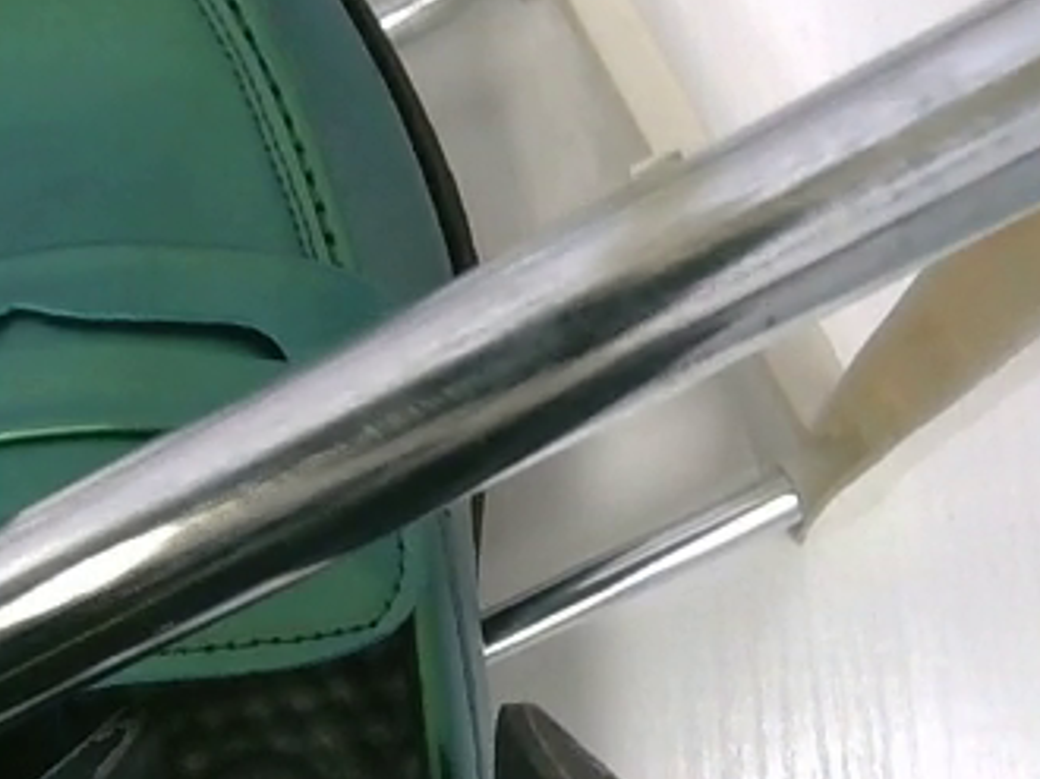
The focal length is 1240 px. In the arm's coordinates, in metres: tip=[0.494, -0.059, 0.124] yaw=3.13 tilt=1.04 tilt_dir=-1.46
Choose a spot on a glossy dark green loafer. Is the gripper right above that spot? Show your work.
Glossy dark green loafer: at (127, 175)
Spot straight below the gripper: (399, 741)
Error right in the picture ~ -0.027 m
Error up in the picture ~ 0.074 m
Picture right, in the arm's axes = (cos(yaw), sin(yaw)) = (cos(3.13), sin(3.13)) = (-1.000, 0.012)
Picture up, in the arm's axes = (-sin(yaw), cos(yaw)) = (-0.012, -1.000)
Move = error right * picture right + error up * picture up = -0.027 * (-1.000, 0.012) + 0.074 * (-0.012, -1.000) = (0.026, -0.074) m
Target = tip + move = (0.494, -0.059) + (0.026, -0.074) = (0.520, -0.133) m
Length of the move = sqrt(0.026**2 + (-0.074)**2) = 0.078 m
Lined up (within 0.02 m)? 0.078 >= 0.02, so no
